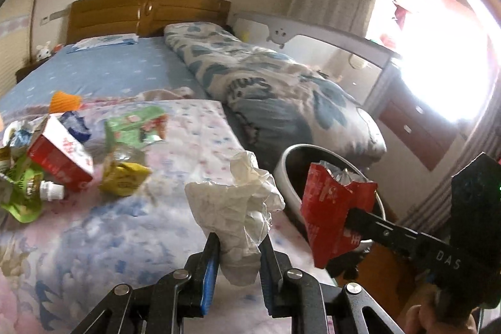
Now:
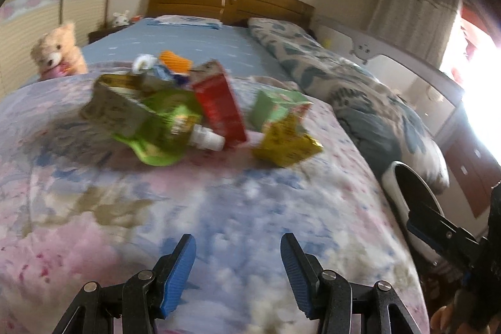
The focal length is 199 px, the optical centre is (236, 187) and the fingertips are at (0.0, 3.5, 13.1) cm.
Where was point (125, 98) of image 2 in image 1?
out of view
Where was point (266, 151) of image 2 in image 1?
[105, 186]
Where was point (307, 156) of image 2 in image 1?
[139, 181]
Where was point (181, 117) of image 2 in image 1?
[30, 179]
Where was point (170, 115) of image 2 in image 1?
[21, 181]
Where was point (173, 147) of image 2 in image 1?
[34, 204]
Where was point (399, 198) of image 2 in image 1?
[288, 190]
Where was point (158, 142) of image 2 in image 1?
[25, 202]
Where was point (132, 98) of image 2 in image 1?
[2, 172]
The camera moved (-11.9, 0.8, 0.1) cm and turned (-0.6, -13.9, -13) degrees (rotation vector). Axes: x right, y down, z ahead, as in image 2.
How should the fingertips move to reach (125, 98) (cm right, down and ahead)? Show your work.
Match in image 1: out of view, so can't triangulate
Depth ≈ 13.9 cm
Right of the camera ≈ -9.6 cm
Down from the camera ≈ -7.7 cm
From the fingertips = (right, down, depth) - fingertips = (-9.6, -7.7, 13.9) - (0.0, 3.5, 13.1) = (-9.6, -11.2, 0.8) cm
Would the fingertips close on that exact spot? no
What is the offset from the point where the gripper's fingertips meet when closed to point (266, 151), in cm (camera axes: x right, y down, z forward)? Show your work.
Match in image 1: (105, 186)
Lens distortion: too large to triangulate
Depth ≈ 20.1 cm
Right of the camera = (x - centre x) · depth / focal length = (266 - 236) · 20.1 / 199 = 3.0 cm
Down from the camera = (y - centre y) · depth / focal length = (151 - 187) · 20.1 / 199 = -3.6 cm
From the fingertips = (right, down, depth) - fingertips = (3.0, -3.6, 20.1) - (0.0, 3.5, 13.1) = (3.0, -7.1, 7.0) cm
Would the fingertips close on that exact spot? no
